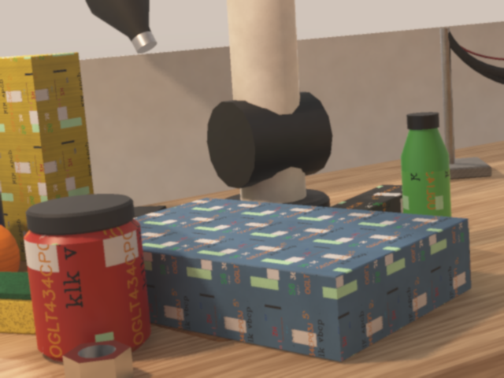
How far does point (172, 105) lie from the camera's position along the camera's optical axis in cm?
143.9

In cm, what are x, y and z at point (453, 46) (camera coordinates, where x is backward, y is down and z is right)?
(-124.7, -19.1, 27.0)

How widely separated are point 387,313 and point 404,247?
49 mm

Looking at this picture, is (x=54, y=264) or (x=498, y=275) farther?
(x=498, y=275)

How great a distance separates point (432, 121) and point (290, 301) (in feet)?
1.00

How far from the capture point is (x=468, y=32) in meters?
1.74

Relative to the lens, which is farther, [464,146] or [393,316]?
[464,146]

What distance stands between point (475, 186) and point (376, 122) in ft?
1.58

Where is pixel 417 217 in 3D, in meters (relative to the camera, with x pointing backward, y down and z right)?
(-0.753, 0.023, 0.134)

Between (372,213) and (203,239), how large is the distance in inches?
5.90

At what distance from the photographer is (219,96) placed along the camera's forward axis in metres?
1.48

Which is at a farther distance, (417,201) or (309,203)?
(309,203)

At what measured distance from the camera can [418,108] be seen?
169.3 cm

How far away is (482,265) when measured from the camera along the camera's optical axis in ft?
2.68

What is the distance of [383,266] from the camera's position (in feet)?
2.11

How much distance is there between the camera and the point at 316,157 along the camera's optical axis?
0.99m

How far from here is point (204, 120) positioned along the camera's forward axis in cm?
147.0
